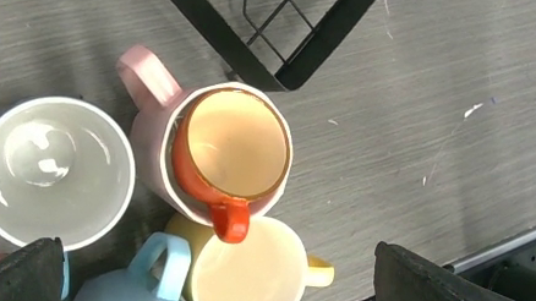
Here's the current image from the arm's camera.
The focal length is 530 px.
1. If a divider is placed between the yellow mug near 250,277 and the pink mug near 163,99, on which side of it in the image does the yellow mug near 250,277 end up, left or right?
Right.
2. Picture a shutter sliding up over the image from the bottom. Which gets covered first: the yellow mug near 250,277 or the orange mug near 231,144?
The yellow mug.
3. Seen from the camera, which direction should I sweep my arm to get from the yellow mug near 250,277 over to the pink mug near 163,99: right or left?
Left.
